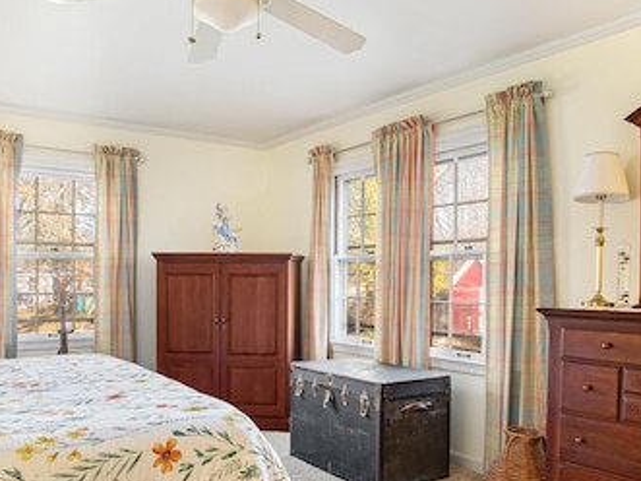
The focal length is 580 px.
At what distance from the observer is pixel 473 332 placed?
3.79 metres

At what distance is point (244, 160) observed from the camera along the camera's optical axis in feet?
18.7

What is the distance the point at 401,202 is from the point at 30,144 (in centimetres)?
295

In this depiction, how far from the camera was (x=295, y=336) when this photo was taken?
198 inches

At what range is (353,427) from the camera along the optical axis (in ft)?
11.0

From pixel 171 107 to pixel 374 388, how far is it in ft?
8.98

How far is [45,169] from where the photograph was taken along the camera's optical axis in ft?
15.6

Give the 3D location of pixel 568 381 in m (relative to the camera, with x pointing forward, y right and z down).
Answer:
(2.53, 1.12, 0.64)

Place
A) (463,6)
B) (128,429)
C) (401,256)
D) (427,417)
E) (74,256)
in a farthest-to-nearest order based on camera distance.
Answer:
(74,256) → (401,256) → (427,417) → (463,6) → (128,429)

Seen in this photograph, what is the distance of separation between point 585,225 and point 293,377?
210cm

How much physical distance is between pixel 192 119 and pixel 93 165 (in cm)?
90

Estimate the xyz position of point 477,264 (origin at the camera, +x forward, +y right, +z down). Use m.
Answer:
(3.82, 1.05, 0.17)

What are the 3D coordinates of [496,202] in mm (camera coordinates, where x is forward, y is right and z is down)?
(3475, 1065, -217)

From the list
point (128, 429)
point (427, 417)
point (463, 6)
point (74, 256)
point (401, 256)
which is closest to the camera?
point (128, 429)

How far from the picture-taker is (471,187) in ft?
12.8

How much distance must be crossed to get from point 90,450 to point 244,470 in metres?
0.51

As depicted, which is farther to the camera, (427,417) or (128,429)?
(427,417)

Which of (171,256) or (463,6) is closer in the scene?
(463,6)

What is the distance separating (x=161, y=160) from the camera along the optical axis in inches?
206

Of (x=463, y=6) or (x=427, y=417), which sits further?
(x=427, y=417)

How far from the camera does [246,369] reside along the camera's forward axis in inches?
183

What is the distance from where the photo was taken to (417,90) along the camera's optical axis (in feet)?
13.5

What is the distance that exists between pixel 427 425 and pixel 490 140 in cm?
177
